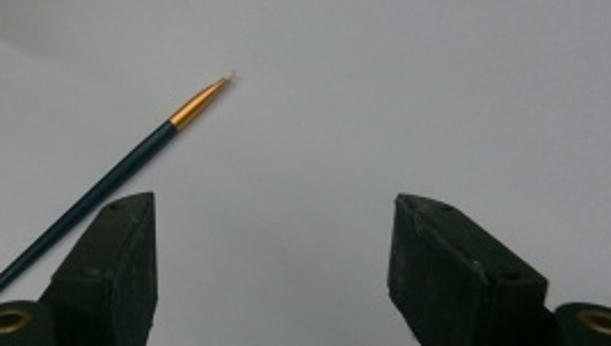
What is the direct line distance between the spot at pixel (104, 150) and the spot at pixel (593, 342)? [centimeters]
20.4 cm
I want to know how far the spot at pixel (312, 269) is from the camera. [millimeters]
206 mm
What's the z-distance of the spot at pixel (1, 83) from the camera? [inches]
9.2 in
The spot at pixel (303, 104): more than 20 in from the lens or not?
nope
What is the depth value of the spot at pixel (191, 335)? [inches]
7.4 in
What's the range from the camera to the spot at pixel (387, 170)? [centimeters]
23.2 cm
